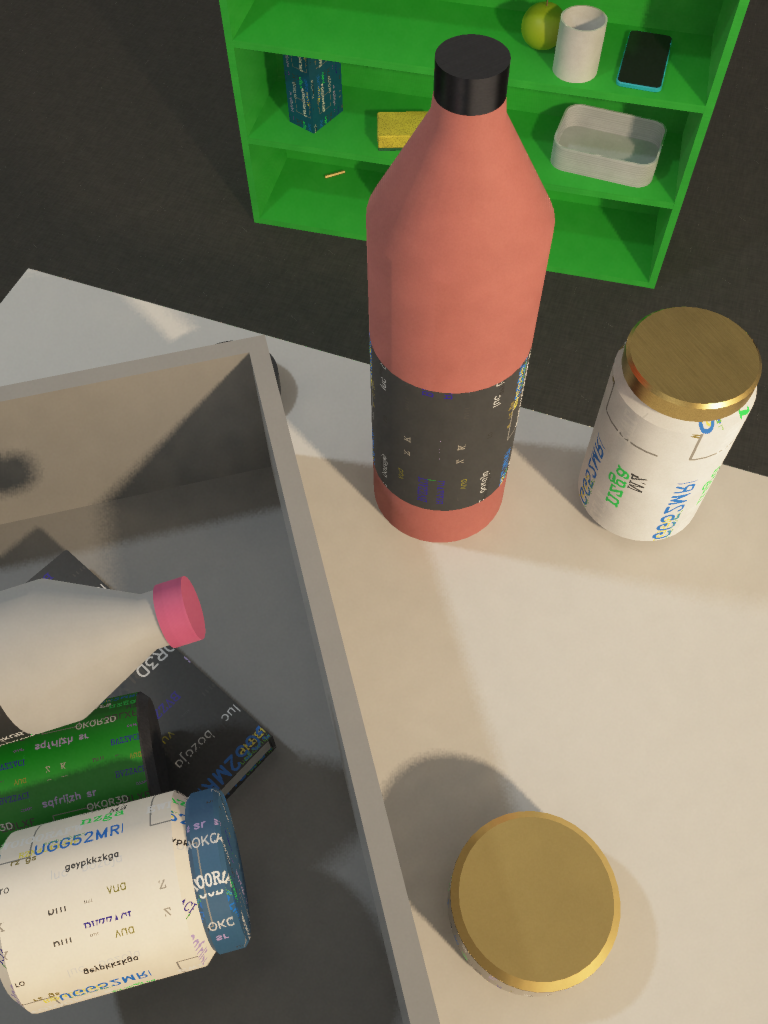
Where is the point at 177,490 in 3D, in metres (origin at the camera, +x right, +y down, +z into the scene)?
(-0.139, -0.015, 0.628)

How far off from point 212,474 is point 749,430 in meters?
1.309

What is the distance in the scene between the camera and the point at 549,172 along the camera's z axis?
5.676 ft

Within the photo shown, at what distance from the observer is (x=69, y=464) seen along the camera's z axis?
0.582 m

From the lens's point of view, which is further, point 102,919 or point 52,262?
point 52,262

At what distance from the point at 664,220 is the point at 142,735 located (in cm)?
163.9

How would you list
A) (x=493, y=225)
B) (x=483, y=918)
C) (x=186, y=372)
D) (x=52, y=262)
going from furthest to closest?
1. (x=52, y=262)
2. (x=186, y=372)
3. (x=483, y=918)
4. (x=493, y=225)

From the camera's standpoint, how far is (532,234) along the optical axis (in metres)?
0.413

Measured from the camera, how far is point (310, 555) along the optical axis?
468 millimetres

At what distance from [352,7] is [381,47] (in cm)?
13.2

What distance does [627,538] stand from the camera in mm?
603

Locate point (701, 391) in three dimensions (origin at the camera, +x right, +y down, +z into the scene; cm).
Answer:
(16.8, -6.4, 49.3)

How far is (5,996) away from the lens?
1.543 feet

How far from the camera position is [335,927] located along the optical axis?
0.486 meters

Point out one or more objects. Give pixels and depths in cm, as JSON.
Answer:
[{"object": "jar", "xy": [667, 421], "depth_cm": 50.4}]

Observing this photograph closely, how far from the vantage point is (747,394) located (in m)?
0.494

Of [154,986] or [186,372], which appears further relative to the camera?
[186,372]

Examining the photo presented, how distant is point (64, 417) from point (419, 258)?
0.250 meters
